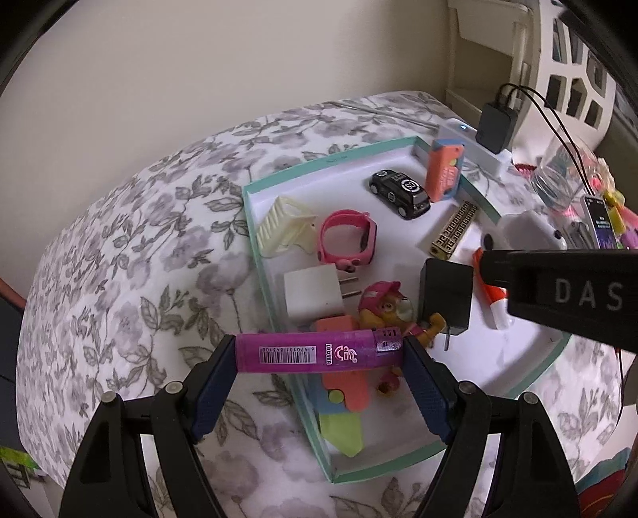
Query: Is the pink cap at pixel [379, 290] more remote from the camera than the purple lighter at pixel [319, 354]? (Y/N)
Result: Y
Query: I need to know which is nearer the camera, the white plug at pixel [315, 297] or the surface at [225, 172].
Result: The white plug at pixel [315, 297] is closest.
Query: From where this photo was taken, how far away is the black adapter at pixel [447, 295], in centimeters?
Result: Its depth is about 16.0 cm.
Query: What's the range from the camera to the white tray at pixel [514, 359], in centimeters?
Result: Roughly 14.8 cm.
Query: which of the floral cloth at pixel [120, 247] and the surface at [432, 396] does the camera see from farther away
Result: The floral cloth at pixel [120, 247] is further.
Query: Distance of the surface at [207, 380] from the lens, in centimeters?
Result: Depth: 7.6 cm.
